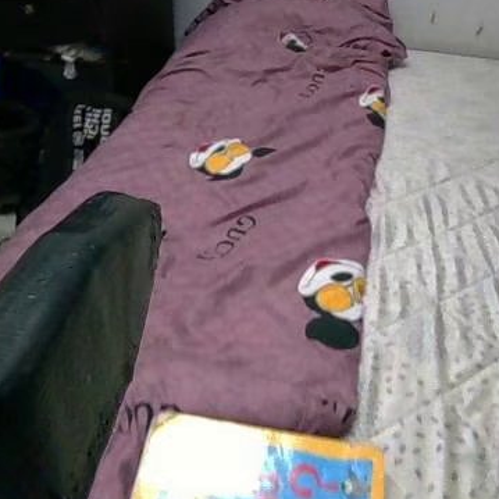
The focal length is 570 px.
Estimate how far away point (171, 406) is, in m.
0.45
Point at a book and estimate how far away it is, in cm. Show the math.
Pixel: (257, 473)
Endpoints: (141, 462), (384, 462)
Size in pixels = 384 − 141 = 243 px
Actual size ≈ 18.4 cm
Distance = focal length × actual size / size in pixels = 570 × 18.4 / 243 = 43.2 cm
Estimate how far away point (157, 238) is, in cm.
10.4
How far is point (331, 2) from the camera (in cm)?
132.7
